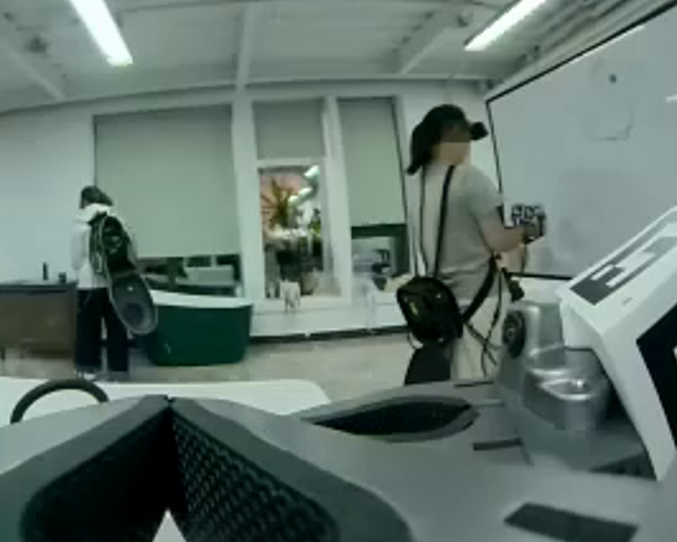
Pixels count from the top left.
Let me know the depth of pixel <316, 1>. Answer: Close to 2.71 meters.
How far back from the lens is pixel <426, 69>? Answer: 4.14 meters.
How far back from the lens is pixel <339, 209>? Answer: Somewhere near 4.21 meters.
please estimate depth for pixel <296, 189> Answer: Approximately 4.14 meters.
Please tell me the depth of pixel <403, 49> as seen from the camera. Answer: Around 3.83 meters.
